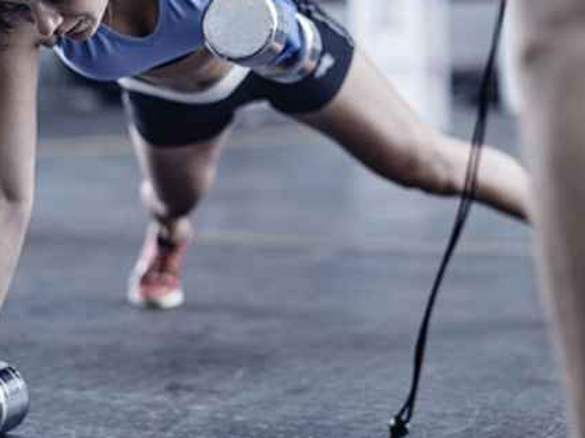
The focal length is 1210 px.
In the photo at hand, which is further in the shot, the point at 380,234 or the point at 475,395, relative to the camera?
the point at 380,234

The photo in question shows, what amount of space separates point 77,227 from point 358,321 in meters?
1.56

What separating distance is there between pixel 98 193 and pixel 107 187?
21 cm

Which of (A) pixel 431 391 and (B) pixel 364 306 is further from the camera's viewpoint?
(B) pixel 364 306

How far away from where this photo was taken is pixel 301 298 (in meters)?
2.56

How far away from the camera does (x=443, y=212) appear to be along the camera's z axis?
3.80 meters

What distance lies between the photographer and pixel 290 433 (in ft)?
5.29

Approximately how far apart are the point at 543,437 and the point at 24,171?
751mm

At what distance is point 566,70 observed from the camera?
691 millimetres

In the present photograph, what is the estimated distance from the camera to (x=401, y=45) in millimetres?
7287

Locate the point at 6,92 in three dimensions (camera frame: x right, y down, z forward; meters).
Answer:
(-0.36, -0.16, 1.52)

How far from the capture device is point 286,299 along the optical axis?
2551mm

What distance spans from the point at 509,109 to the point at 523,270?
550 centimetres

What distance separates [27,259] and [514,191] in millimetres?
1458

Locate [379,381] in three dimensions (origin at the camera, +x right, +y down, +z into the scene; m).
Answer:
(0.13, 0.25, 1.89)

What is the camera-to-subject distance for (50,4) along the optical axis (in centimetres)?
142

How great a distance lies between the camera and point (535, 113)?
2.34 ft

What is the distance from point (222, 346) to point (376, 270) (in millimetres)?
794

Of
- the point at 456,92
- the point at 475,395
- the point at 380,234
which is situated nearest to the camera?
the point at 475,395

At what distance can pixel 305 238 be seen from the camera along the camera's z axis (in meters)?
3.36

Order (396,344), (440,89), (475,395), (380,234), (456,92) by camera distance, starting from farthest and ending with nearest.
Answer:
(456,92)
(440,89)
(380,234)
(396,344)
(475,395)

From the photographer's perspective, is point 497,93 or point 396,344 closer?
point 396,344

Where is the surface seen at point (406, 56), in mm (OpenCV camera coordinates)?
(685, -983, 7290)
